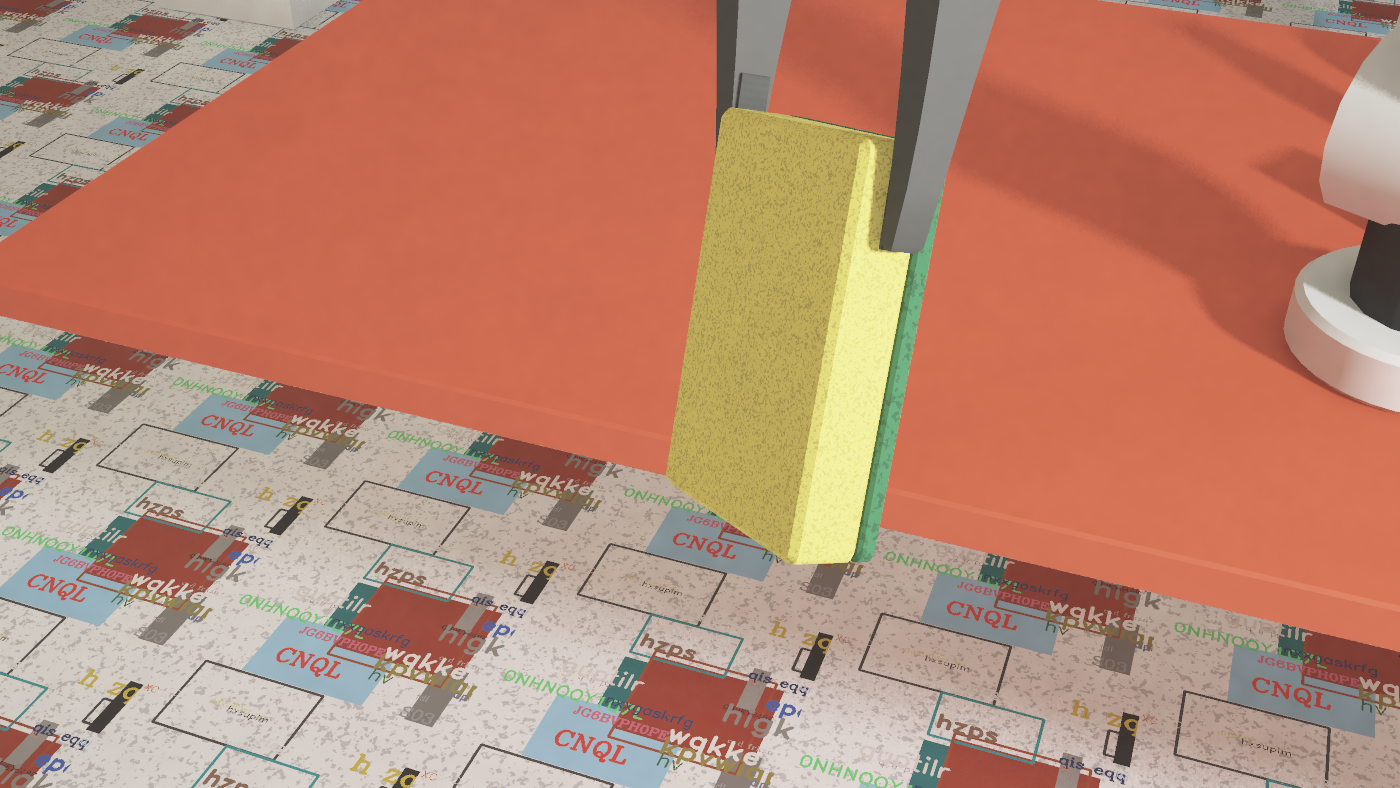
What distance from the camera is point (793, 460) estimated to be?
0.40 meters

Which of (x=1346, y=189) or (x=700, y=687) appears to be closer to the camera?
(x=1346, y=189)

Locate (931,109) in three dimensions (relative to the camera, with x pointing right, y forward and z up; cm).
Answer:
(5.6, 37.1, 6.9)

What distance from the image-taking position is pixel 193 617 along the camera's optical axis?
1693 millimetres

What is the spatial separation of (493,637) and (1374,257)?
1083 millimetres

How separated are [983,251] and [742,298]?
0.57 m

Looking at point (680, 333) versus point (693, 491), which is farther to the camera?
point (680, 333)

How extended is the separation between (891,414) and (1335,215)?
715mm

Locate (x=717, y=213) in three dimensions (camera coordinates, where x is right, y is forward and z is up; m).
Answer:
(0.005, 0.438, 0.052)

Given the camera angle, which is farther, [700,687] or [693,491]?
[700,687]

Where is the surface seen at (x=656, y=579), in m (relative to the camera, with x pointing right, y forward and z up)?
(-0.050, 1.748, -0.212)

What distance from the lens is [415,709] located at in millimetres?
1585

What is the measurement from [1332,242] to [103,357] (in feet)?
5.47

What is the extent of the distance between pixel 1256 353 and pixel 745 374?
1.783 feet

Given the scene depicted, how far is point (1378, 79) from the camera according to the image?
2.571 ft

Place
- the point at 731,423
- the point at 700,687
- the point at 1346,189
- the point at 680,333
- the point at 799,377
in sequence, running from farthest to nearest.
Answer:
1. the point at 700,687
2. the point at 680,333
3. the point at 1346,189
4. the point at 731,423
5. the point at 799,377

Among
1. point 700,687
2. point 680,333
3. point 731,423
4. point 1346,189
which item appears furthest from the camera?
point 700,687

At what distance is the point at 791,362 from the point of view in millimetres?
403

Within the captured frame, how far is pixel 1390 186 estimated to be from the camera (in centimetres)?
78.7

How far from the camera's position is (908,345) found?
1.313ft

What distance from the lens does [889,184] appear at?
1.253ft

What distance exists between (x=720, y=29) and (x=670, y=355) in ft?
1.40

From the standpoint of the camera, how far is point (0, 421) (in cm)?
198.6
